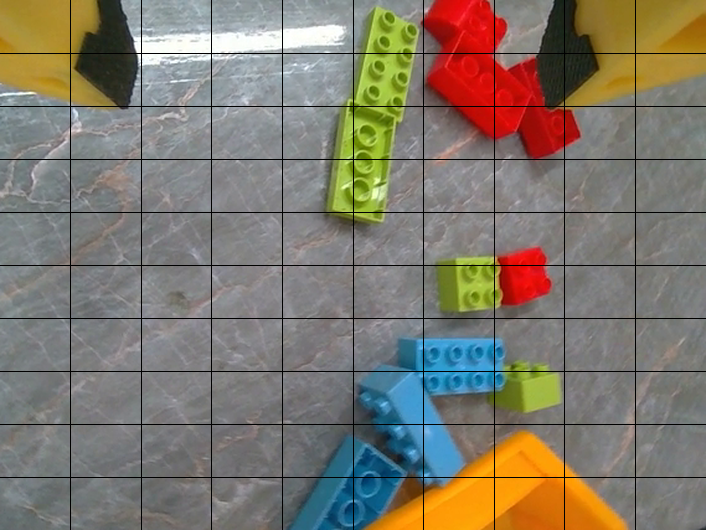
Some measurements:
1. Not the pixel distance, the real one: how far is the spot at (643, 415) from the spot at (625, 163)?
Approximately 0.203 m.
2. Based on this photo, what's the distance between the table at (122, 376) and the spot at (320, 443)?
approx 0.108 m
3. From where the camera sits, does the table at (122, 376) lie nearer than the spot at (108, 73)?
nope
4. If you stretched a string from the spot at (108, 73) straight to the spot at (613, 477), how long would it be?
~0.418 m
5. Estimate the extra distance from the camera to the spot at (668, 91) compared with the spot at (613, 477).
Close to 0.068 m.
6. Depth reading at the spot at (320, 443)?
Roughly 0.259 m from the viewpoint.
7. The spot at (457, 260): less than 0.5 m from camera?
yep
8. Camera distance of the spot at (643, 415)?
0.387 m from the camera.
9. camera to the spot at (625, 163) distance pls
Estimated at 0.399 m.
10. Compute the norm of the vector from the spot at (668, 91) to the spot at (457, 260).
About 0.303 m.
